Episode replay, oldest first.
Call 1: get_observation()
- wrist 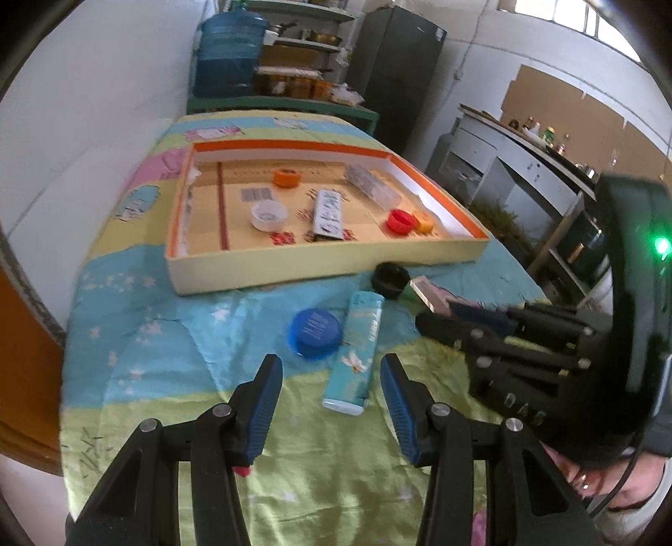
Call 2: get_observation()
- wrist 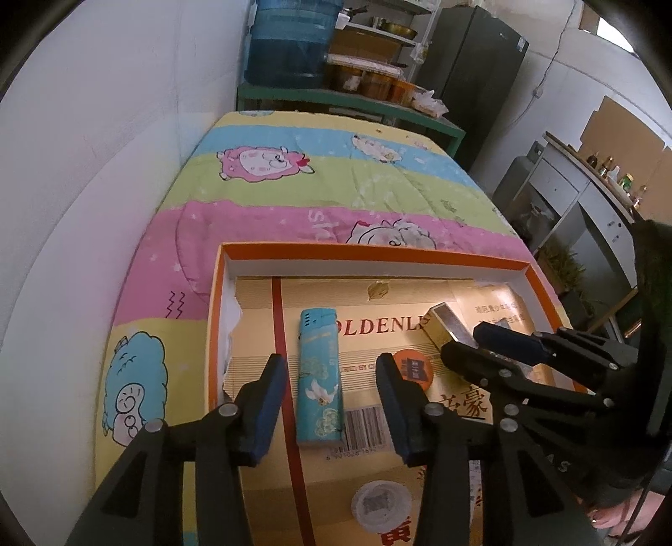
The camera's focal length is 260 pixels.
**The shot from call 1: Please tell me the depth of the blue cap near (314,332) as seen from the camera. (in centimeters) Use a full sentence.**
The blue cap near (314,332) is at a depth of 14.2 cm.

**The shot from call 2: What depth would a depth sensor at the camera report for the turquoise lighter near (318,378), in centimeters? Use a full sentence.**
The camera is separated from the turquoise lighter near (318,378) by 12.6 cm.

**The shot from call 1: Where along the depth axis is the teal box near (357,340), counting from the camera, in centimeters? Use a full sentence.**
The distance between the camera and the teal box near (357,340) comes out to 14.9 cm.

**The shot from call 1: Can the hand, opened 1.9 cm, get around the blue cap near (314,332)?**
No.

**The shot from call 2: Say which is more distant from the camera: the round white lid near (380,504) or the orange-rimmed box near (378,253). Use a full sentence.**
From the camera's viewpoint, the farther of the round white lid near (380,504) and the orange-rimmed box near (378,253) is the orange-rimmed box.

